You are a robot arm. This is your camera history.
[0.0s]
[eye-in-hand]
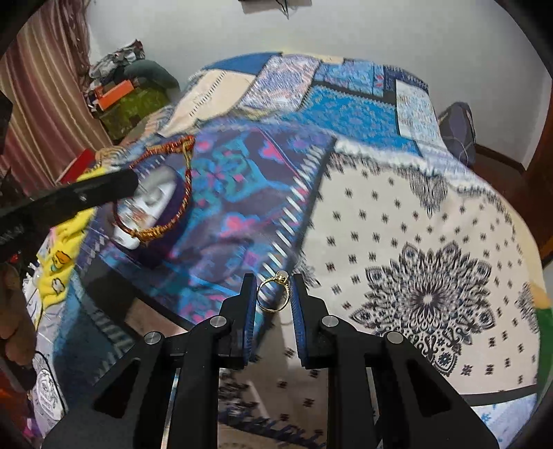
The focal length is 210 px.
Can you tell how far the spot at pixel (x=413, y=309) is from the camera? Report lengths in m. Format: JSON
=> {"estimate_m": 0.111}
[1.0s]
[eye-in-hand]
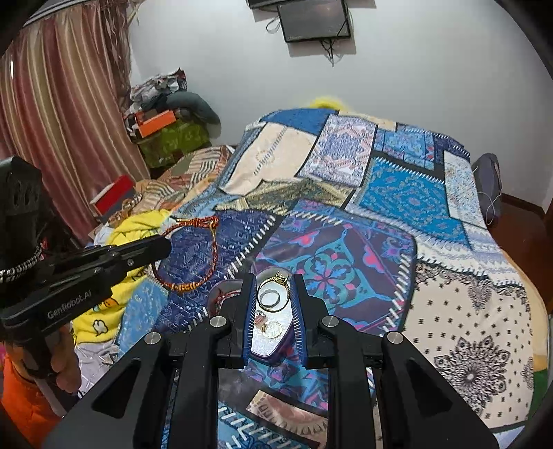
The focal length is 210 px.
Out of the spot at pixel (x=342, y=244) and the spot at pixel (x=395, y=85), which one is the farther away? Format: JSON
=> {"estimate": "spot at pixel (x=395, y=85)"}
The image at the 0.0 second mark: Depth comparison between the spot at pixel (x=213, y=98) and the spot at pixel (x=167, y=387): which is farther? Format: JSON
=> {"estimate": "spot at pixel (x=213, y=98)"}
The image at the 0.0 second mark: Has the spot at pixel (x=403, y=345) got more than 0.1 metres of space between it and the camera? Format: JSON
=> {"estimate": false}
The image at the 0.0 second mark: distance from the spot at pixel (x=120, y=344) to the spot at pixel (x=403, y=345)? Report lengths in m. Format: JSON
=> {"estimate_m": 0.197}
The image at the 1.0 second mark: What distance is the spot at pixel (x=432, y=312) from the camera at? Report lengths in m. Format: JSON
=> {"estimate_m": 0.177}
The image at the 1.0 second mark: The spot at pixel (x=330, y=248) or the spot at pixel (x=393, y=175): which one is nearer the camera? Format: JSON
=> {"estimate": "spot at pixel (x=330, y=248)"}
